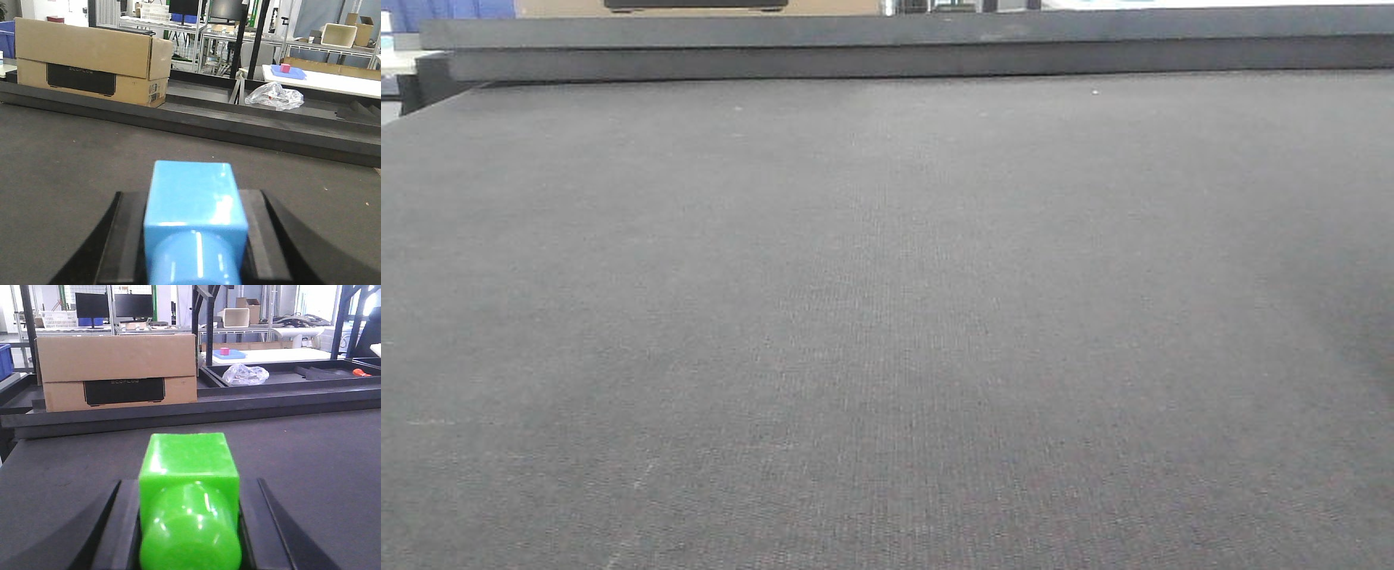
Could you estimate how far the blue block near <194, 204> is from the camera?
About 9.0 cm
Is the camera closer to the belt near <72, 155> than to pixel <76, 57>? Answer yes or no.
Yes
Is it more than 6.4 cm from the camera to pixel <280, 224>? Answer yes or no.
Yes
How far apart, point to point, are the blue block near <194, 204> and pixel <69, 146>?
About 78.1 cm
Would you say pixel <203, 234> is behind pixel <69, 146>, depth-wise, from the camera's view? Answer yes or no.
No
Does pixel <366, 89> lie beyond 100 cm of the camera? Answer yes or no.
Yes
